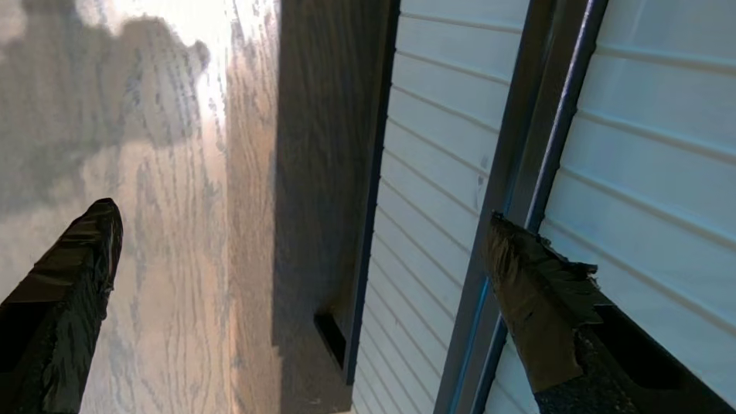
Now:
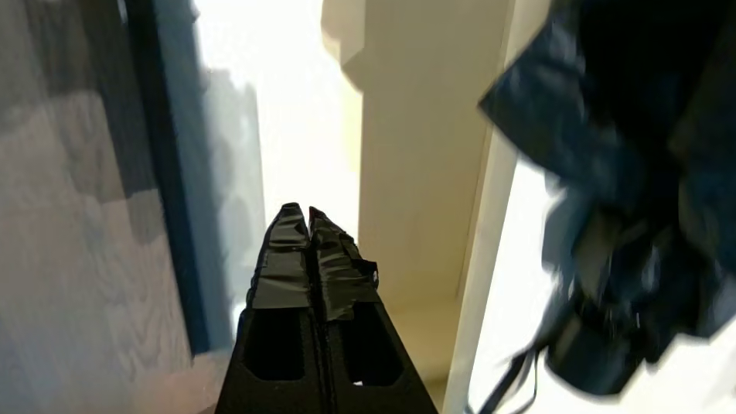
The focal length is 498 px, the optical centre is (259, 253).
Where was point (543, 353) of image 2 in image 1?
out of view
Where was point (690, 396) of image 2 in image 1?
out of view
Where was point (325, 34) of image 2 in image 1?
hidden
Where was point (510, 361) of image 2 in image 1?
out of view
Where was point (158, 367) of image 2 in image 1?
out of view
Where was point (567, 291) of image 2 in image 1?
out of view
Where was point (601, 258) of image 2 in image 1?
out of view
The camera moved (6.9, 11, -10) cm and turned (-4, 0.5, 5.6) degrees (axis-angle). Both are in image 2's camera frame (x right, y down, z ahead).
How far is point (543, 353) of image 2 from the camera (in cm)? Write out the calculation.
Same point in image 1: out of view, so can't triangulate
Depth ≈ 28.4 cm
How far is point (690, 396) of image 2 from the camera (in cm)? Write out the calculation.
Same point in image 1: out of view, so can't triangulate
Depth ≈ 38.6 cm
